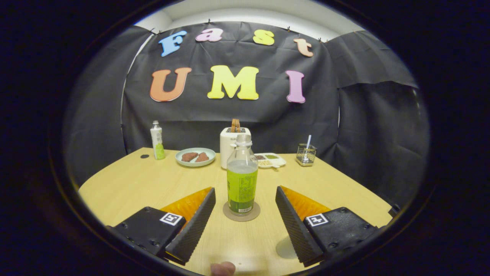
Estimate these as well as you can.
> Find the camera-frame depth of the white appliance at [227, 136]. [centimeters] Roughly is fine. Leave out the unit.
45
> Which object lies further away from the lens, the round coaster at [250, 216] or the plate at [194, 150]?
plate
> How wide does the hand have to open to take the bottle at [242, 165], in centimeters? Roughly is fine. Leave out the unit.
6
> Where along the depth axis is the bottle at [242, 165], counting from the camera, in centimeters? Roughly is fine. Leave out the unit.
22
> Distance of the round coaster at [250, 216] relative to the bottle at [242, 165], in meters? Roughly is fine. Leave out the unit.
0.16
